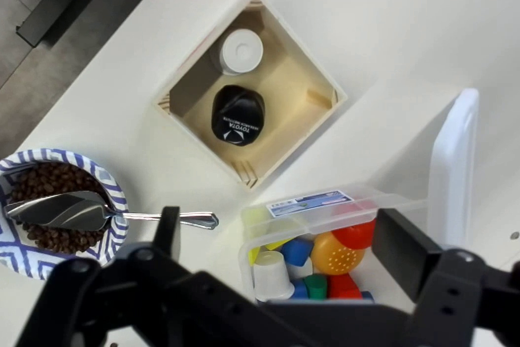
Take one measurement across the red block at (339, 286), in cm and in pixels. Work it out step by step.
True size ≈ 3.5 cm
Edges: (328, 286), (357, 286)
Apparent size = 357 - 328 = 29 px
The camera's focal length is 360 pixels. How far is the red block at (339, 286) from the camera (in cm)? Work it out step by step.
Distance = focal length * true size / apparent size = 360 * 3.5 / 29 = 43.4 cm
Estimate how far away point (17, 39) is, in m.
1.203
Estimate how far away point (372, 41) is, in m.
0.383
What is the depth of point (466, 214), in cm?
46.9
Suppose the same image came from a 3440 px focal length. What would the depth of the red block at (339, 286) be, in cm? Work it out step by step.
Distance = focal length * true size / apparent size = 3440 * 3.5 / 29 = 415.2 cm
